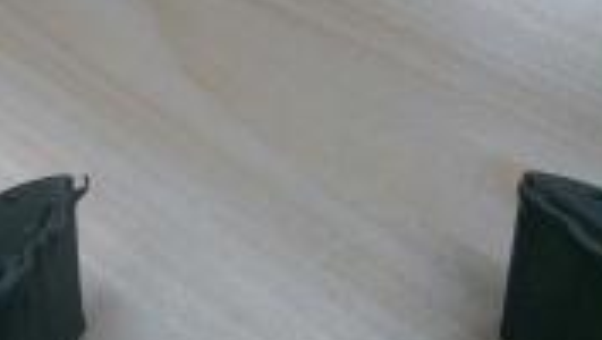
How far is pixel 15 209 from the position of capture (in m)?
0.081

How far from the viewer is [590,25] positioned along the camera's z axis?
0.482ft

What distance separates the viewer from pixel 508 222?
124mm

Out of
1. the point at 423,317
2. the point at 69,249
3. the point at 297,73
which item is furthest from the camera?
the point at 297,73

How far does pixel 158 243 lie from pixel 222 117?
0.086ft

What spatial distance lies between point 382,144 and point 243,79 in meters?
0.028

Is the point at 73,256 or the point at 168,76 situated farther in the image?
the point at 168,76

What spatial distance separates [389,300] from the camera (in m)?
0.116

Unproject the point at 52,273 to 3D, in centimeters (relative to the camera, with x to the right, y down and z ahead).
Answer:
(-2.7, 1.1, 7.9)

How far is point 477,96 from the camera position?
136 millimetres

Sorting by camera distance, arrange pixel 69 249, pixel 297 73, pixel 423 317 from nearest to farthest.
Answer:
pixel 69 249 < pixel 423 317 < pixel 297 73

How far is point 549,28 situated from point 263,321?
0.261ft

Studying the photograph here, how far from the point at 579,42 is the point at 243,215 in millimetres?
73

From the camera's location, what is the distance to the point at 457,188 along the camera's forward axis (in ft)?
0.415

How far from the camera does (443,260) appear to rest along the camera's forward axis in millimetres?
120

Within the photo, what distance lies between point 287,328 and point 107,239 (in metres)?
0.032

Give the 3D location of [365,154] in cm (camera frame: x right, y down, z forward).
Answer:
(1.1, -0.3, 12.9)

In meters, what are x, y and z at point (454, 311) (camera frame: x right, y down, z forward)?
(0.023, 0.022, 0.116)

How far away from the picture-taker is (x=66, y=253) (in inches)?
3.31

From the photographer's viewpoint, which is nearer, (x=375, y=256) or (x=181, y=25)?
(x=375, y=256)

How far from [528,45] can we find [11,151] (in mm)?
96

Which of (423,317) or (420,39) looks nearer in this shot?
(423,317)

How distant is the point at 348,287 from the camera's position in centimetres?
11.6
